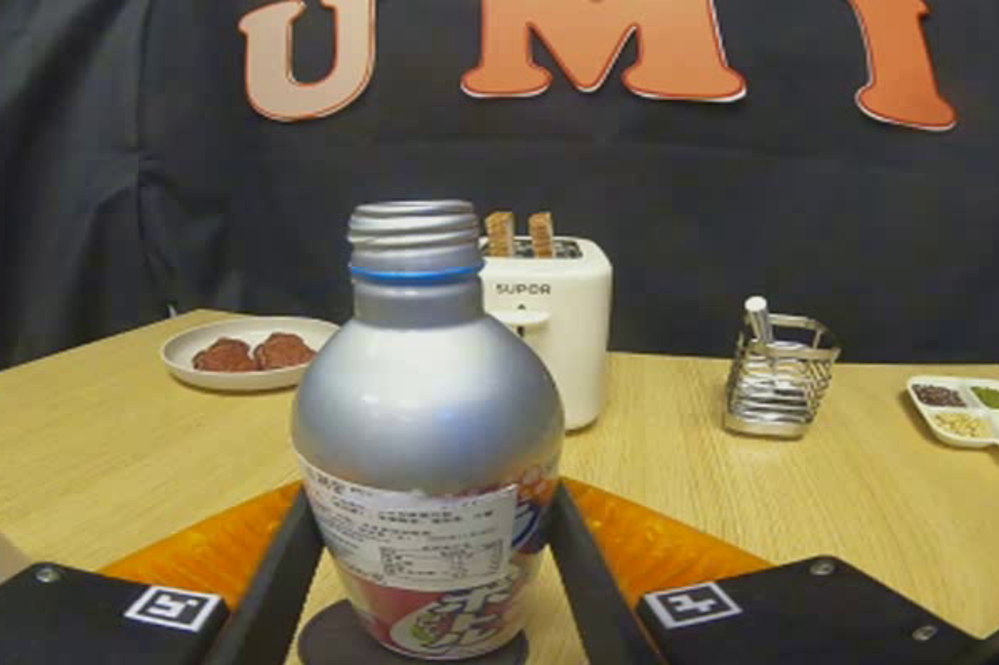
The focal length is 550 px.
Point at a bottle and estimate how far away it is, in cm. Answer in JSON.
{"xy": [431, 424], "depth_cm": 10.4}
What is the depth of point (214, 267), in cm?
96.4
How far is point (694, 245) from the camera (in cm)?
63.9
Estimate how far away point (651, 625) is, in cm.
6.9
